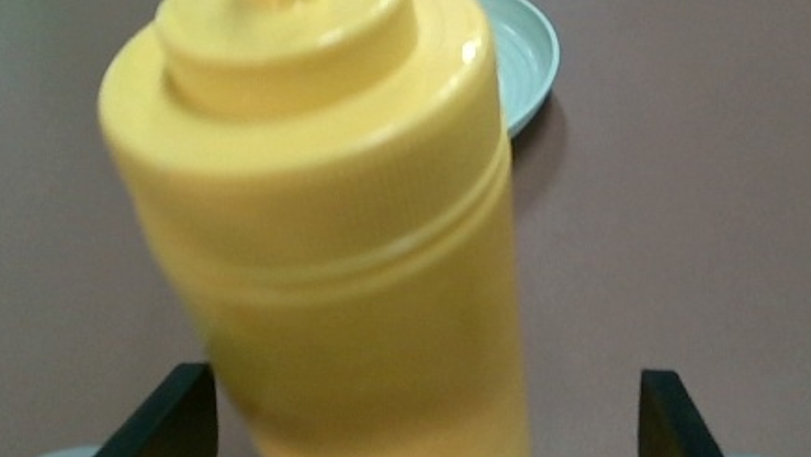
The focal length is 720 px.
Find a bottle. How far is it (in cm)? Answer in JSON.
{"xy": [301, 118], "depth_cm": 9.3}
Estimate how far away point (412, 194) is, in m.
0.10
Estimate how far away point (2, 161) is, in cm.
37.3
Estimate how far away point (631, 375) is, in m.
0.24
